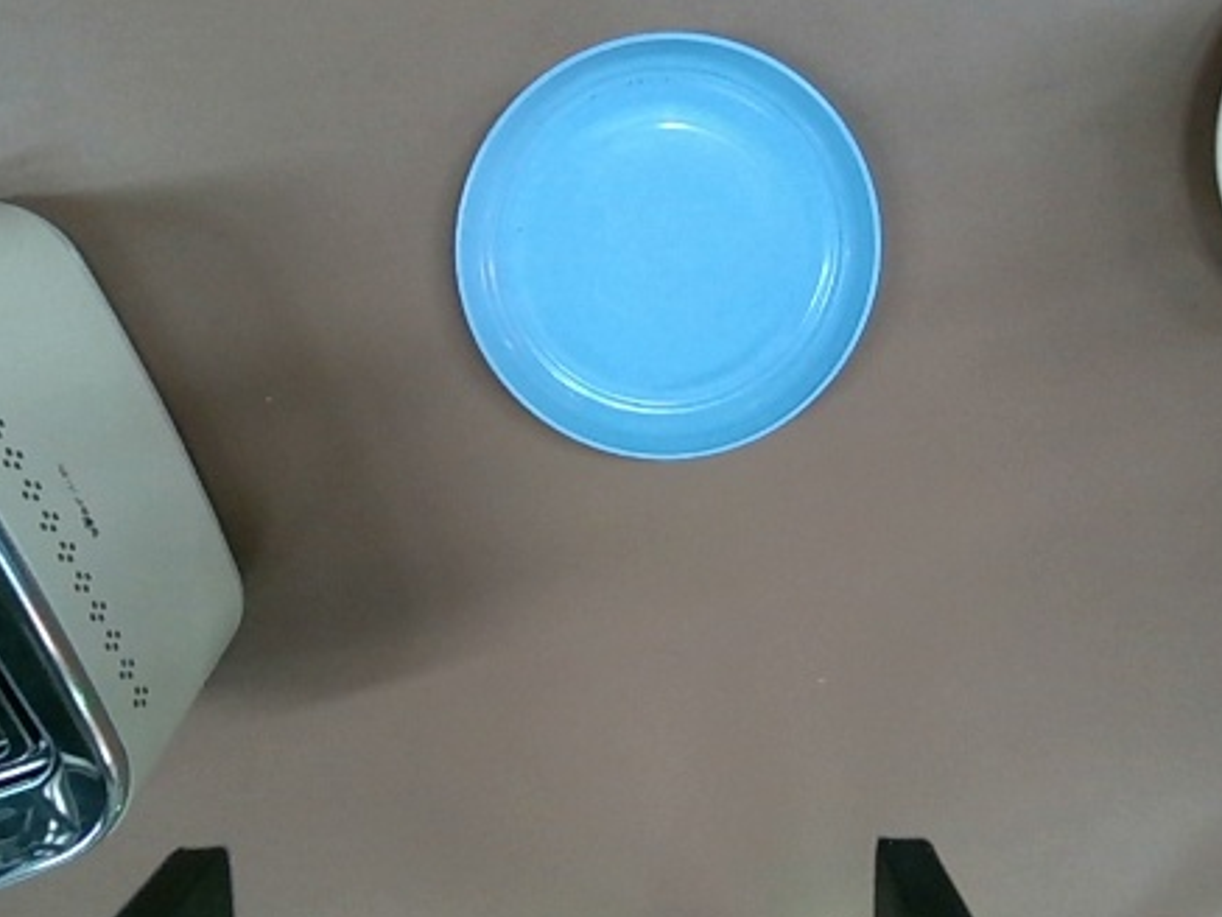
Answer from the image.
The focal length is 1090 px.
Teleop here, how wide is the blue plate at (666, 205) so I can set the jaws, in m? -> Best guess: 0.198 m.
